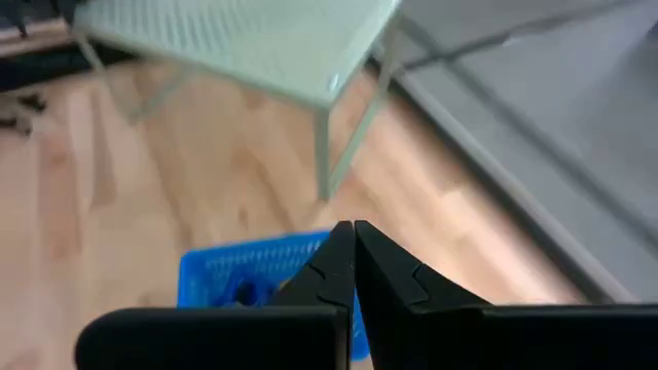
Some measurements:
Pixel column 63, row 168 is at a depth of 43.1 cm.
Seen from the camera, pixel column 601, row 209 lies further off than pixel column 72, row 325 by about 112.6 cm.
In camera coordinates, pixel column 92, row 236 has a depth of 37.7 cm.
